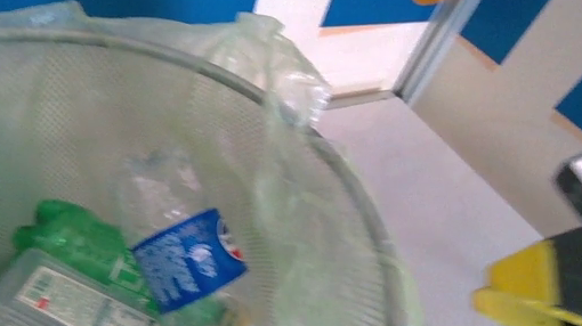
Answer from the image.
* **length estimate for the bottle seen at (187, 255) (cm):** 10.4
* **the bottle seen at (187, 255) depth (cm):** 24.5
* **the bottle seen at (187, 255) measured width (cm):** 5.4
